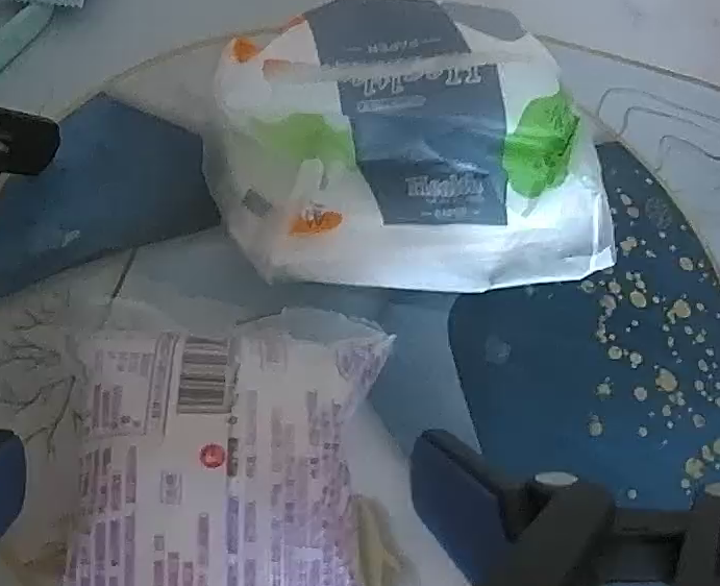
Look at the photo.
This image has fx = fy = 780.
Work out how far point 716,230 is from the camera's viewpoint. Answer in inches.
10.4 inches
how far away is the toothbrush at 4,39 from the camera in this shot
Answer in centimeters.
25.5 centimeters
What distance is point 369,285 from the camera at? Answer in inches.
8.3 inches
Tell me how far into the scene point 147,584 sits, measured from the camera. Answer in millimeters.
134 millimeters
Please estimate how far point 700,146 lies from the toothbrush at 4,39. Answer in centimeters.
27.4 centimeters
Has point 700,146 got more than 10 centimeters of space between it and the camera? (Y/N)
Y
